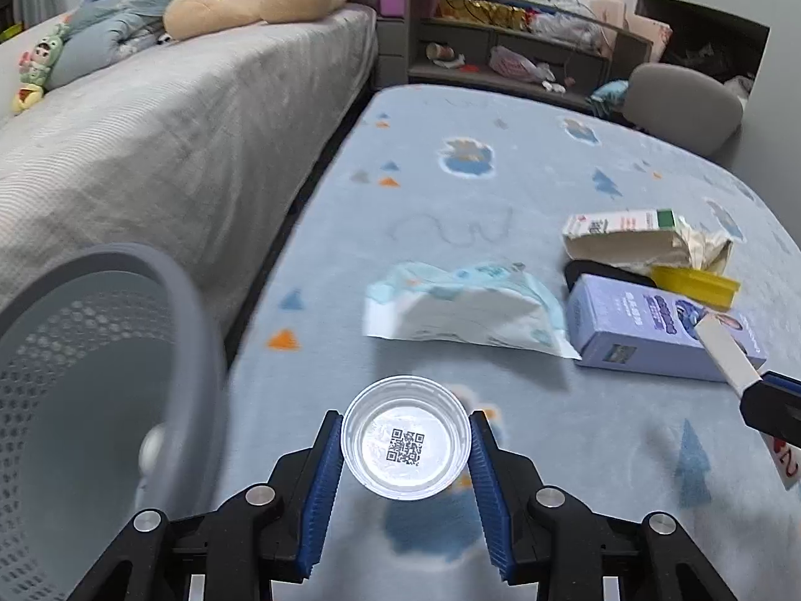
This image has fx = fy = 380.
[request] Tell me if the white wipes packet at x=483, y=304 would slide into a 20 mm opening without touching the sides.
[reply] no
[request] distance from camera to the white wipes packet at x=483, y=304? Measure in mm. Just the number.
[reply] 177
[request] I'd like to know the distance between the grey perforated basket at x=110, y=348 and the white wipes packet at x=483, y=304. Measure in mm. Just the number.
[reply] 310
